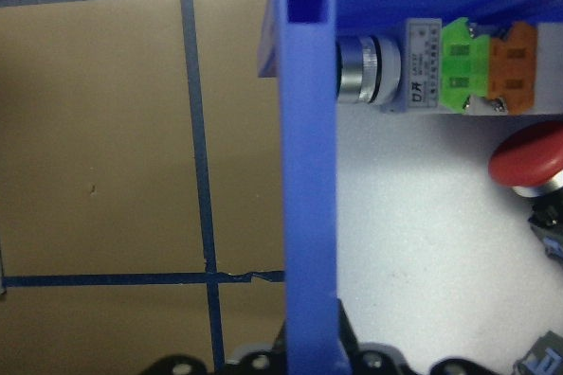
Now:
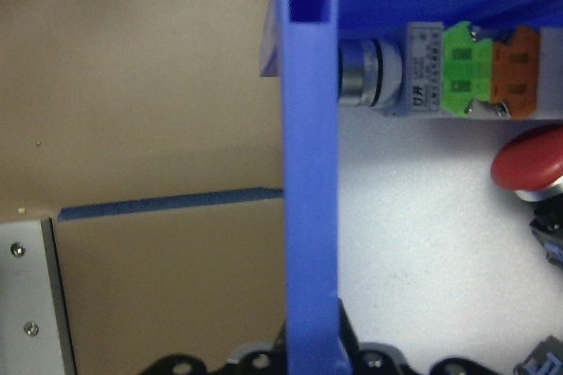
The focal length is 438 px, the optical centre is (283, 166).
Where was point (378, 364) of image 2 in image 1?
on the gripper
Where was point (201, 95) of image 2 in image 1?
out of view
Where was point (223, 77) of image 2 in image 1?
out of view
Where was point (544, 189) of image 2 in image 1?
moved
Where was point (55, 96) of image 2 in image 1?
out of view
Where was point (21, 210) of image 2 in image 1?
out of view
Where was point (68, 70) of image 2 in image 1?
out of view
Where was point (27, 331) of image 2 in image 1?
out of view
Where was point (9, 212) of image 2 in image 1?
out of view
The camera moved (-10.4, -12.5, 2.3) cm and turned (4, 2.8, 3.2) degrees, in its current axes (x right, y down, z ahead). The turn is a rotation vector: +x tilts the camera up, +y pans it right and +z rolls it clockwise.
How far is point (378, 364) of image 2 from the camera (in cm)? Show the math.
Match in image 1: it moves with the camera, so can't triangulate
Estimated depth ≈ 10.9 cm
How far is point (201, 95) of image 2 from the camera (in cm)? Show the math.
Match in image 1: out of view, so can't triangulate
Estimated depth ≈ 31.5 cm
